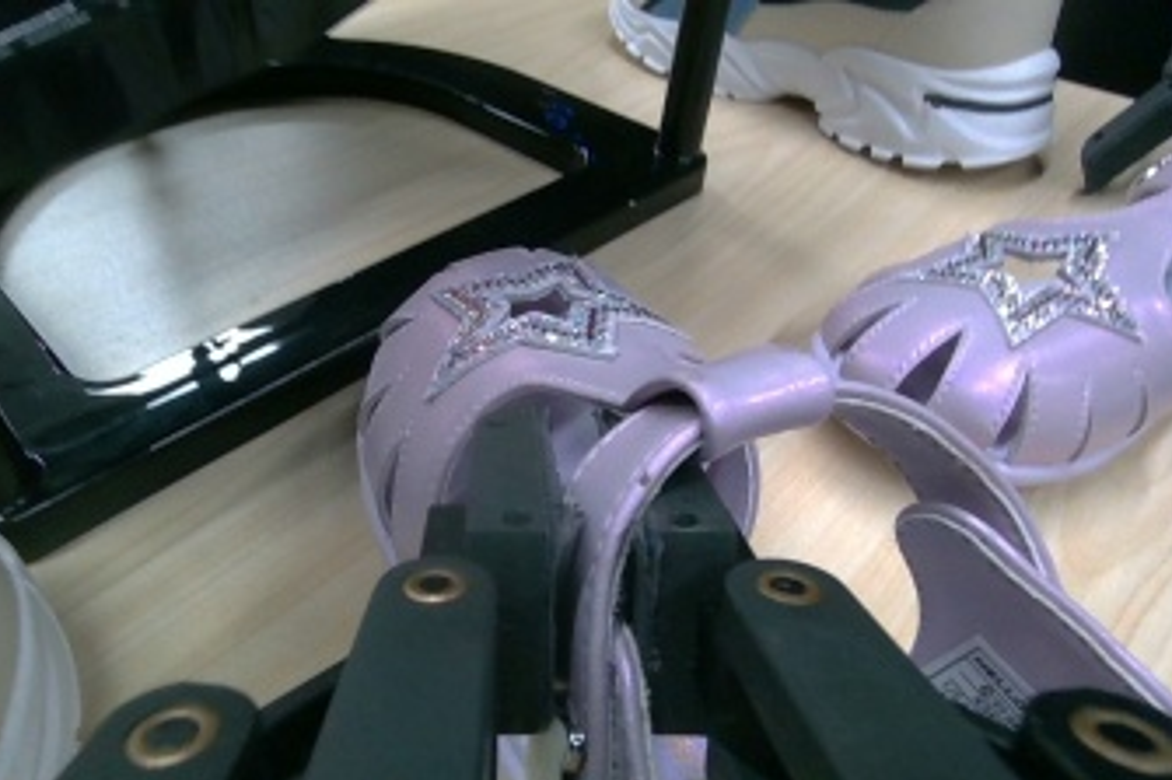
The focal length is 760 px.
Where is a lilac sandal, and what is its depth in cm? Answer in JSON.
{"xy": [1054, 327], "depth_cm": 16.8}
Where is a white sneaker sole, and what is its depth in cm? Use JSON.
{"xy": [932, 117], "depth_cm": 29.9}
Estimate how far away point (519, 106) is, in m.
0.314
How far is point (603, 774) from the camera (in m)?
0.074
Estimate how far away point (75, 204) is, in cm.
27.1
